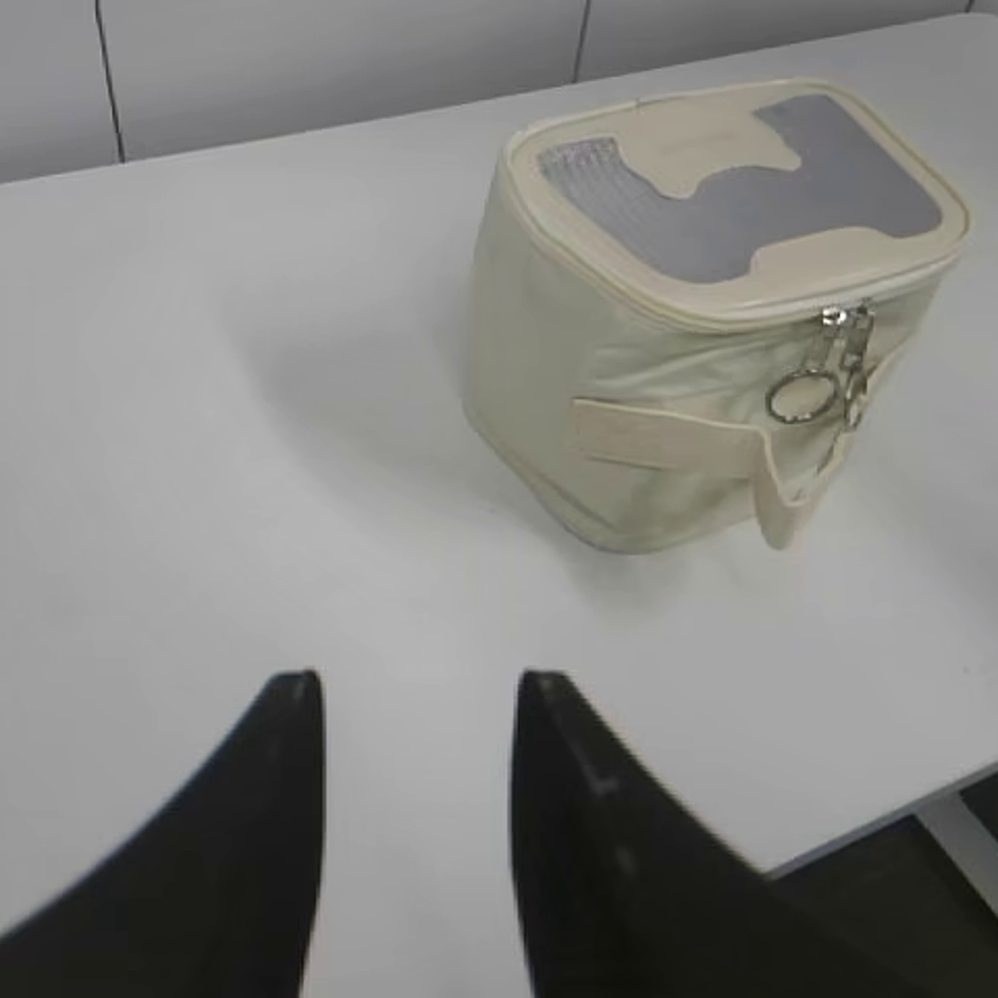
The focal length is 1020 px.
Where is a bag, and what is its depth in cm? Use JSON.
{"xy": [707, 312], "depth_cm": 36.8}
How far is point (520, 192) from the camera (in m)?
0.41
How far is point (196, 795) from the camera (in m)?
0.09
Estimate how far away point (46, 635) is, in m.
0.42
